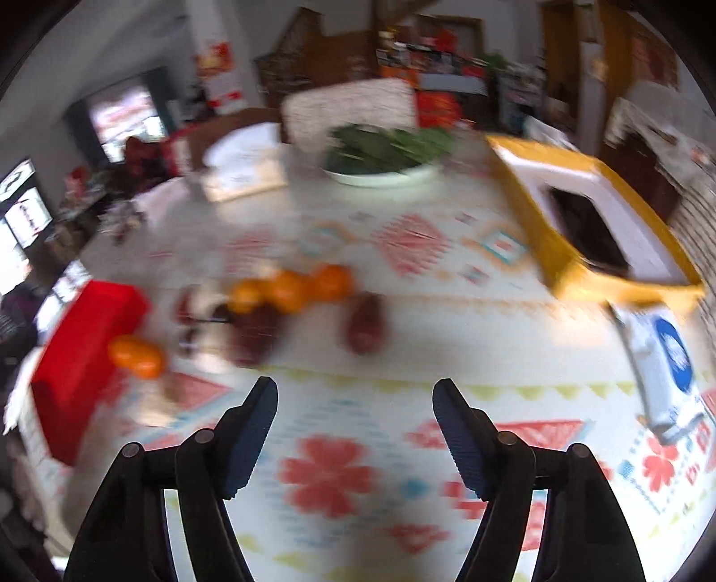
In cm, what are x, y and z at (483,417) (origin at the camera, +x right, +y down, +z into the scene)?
(4.3, 3.6, 8.0)

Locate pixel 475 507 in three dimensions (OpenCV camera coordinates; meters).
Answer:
(0.066, 0.107, 0.110)

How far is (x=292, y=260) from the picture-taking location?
26.8cm

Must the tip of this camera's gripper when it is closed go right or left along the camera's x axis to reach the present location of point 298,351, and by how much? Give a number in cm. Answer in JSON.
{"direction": "left", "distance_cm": 4.1}

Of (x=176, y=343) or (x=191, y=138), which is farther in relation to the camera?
(x=191, y=138)

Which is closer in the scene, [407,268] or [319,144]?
[407,268]

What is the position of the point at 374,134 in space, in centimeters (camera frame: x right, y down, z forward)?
(3.0, -25.4, 34.0)

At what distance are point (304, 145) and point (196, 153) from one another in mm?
589

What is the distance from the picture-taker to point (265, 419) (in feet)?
0.311

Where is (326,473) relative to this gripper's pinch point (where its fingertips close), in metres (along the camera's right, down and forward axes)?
(-0.017, 0.058, 0.009)

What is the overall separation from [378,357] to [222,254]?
0.781 ft

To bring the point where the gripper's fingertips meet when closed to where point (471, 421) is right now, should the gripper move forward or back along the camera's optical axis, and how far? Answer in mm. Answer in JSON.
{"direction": "back", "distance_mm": 51}

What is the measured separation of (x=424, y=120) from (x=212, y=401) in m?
2.262

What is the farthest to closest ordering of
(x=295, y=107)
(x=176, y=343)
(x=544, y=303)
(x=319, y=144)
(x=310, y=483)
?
(x=295, y=107) > (x=319, y=144) > (x=176, y=343) > (x=544, y=303) > (x=310, y=483)

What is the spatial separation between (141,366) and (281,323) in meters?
0.142

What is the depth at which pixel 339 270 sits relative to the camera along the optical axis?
0.208 metres

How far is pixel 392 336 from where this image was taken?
192mm

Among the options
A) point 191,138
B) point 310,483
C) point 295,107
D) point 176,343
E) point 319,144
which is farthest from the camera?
point 191,138

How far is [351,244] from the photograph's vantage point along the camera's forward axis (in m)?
0.268

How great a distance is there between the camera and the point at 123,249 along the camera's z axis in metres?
0.432

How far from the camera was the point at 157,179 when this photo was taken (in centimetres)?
262.0

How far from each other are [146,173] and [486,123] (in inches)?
178.26

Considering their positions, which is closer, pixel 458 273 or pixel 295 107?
pixel 458 273

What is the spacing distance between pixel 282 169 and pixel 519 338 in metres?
0.404

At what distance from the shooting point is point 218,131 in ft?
2.492

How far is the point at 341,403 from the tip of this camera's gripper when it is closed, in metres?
0.044

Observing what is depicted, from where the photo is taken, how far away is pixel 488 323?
18.3 centimetres
